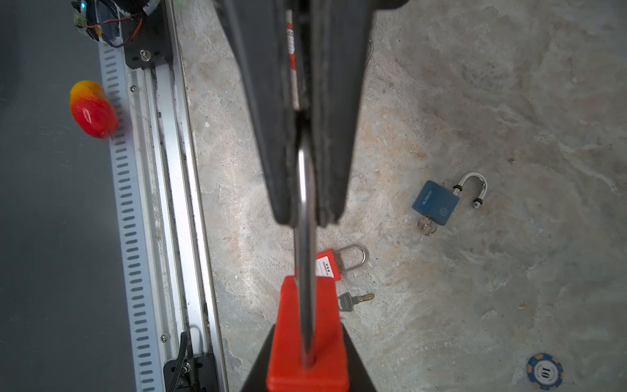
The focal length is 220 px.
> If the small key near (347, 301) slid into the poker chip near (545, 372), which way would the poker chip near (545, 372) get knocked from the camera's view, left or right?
Right.
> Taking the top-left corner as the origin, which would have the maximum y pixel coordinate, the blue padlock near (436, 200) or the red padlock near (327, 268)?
The red padlock.
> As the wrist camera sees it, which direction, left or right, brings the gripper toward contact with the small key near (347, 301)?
Right.
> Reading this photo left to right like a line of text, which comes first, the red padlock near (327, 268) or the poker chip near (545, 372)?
The red padlock.
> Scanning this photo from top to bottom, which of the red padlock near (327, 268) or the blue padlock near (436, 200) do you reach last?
The red padlock.
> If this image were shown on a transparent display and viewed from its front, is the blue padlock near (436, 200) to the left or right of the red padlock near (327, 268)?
Right.
